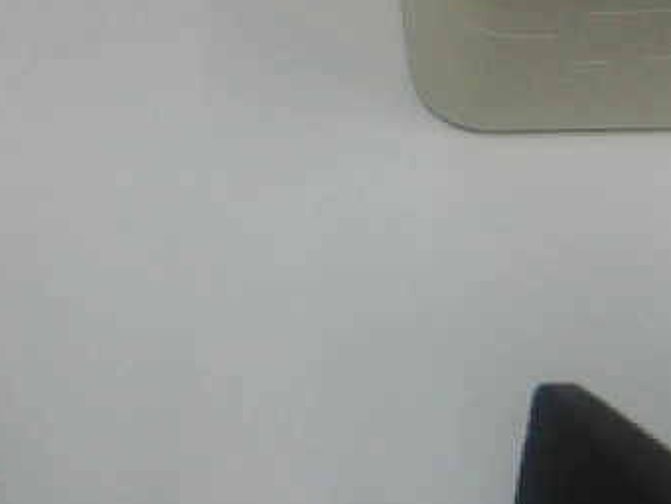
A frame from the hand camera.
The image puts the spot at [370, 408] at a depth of 34.9 centimetres.
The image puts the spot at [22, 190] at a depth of 38.4 centimetres.
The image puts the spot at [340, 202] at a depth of 39.1 centimetres.
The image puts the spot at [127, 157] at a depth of 39.5 centimetres.
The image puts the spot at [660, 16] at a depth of 35.1 centimetres.
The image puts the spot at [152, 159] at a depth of 39.6 centimetres.
